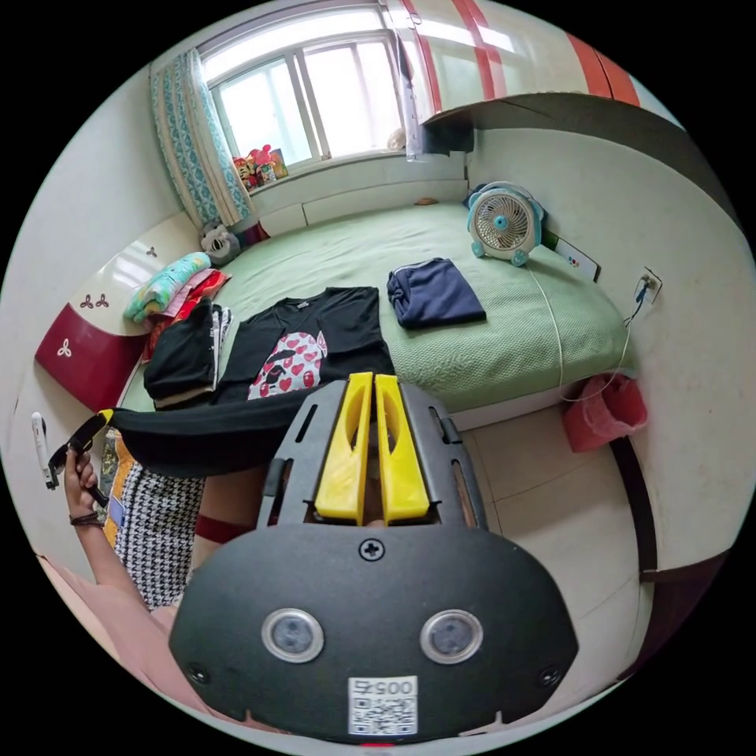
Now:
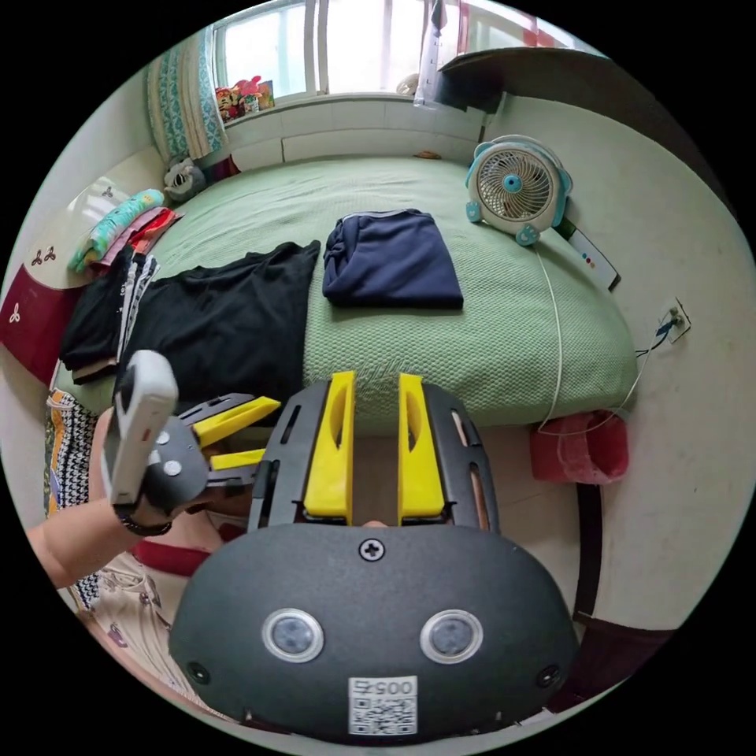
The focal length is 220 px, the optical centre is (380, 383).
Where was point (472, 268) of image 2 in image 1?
[487, 291]
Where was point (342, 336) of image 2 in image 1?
[418, 346]
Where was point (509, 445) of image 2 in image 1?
[546, 428]
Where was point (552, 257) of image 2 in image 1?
[541, 269]
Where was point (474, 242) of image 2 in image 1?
[484, 272]
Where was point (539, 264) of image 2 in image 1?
[531, 278]
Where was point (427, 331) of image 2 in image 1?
[468, 336]
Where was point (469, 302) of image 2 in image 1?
[490, 314]
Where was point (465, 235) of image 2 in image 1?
[477, 269]
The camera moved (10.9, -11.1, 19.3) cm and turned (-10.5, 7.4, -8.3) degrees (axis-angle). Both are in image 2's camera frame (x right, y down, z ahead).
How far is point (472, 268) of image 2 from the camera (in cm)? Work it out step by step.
Same point in image 1: (487, 291)
Lens distortion: too large to triangulate
Depth: about 43.2 cm
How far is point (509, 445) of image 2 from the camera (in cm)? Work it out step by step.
Same point in image 1: (546, 428)
Lens distortion: too large to triangulate
Depth: about 81.1 cm
